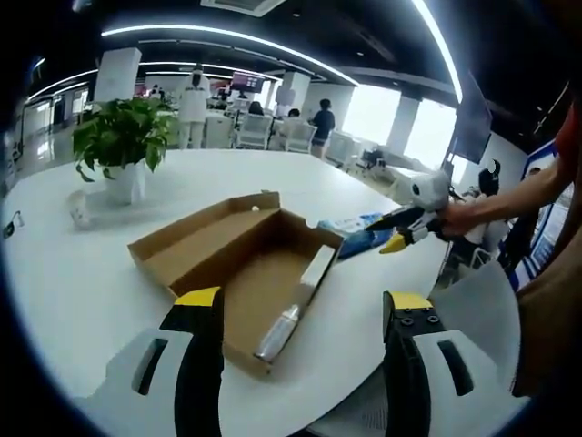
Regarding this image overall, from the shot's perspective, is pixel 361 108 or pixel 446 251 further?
pixel 361 108

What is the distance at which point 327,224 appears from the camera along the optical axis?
1.577 ft

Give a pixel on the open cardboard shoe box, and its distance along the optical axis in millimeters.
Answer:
(237, 265), 334 millimeters

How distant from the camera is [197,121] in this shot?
7.551 feet

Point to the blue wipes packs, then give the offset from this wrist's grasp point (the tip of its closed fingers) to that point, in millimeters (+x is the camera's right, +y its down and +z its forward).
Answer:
(349, 232), offset (124, 1, 331)

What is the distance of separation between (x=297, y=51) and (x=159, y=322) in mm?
5778

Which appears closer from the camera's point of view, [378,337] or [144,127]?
[378,337]

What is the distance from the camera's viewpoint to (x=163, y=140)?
17.09 inches

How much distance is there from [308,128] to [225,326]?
129.22 inches

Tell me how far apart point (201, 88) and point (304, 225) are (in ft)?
9.096

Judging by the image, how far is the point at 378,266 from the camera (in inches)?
18.48

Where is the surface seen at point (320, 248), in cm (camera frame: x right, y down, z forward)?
(4.5, 8.2, 41.0)

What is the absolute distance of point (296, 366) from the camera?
0.215 metres

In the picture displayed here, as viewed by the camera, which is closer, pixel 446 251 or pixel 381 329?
pixel 381 329

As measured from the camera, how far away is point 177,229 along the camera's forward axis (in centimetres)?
34.0

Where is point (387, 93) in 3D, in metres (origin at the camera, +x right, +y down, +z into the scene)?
(2.610, -3.482, 4.500)

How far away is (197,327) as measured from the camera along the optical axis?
66mm

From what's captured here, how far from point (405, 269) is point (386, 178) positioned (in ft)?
15.107

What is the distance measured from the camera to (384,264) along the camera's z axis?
48.1cm
